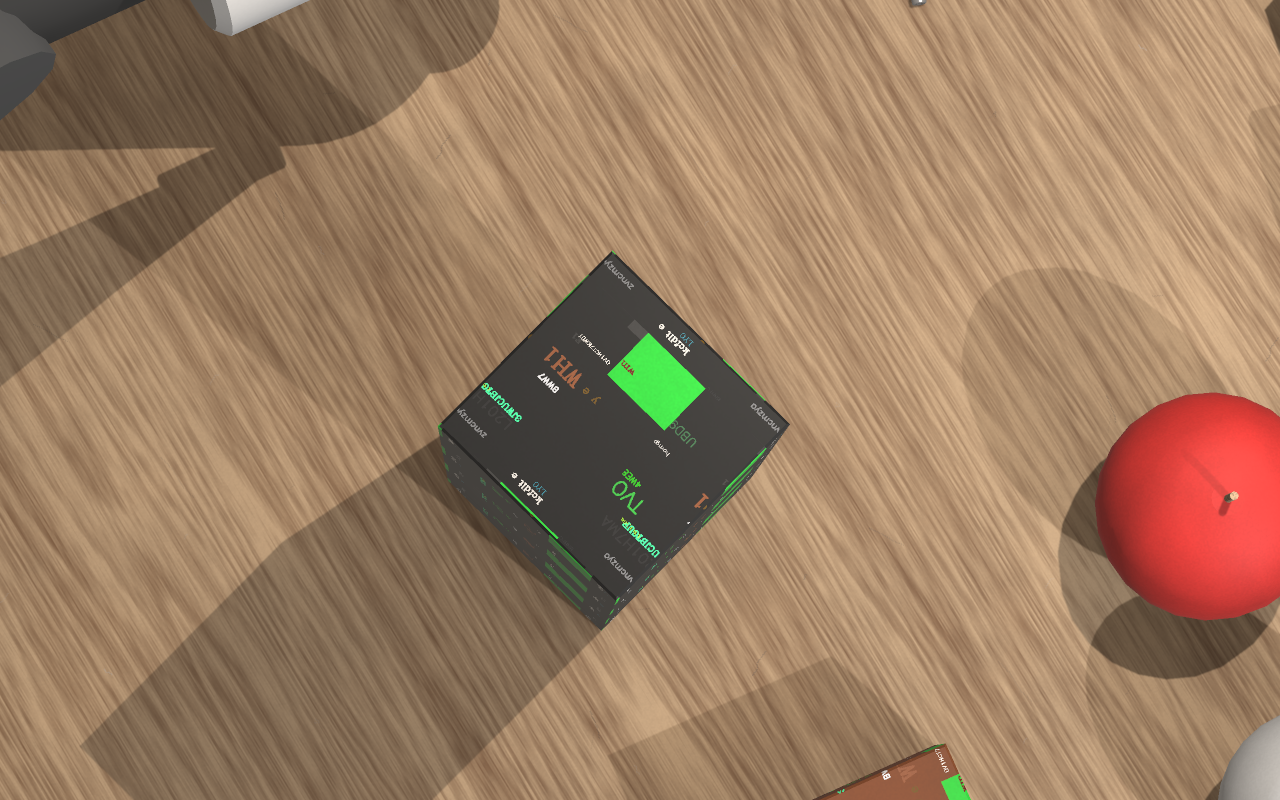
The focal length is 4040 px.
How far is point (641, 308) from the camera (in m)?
1.10
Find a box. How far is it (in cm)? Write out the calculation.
Pixel: (607, 440)
Opposite edges: (514, 349), (698, 530)
Size in pixels = √((698 − 514)² + (530 − 349)²) = 258 px
Real size ≈ 7.0 cm
Distance from the camera = focal length × real size / size in pixels = 4040 × 7.0 / 258 = 109.6 cm
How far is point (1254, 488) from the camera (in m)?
1.22
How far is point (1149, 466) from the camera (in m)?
1.22
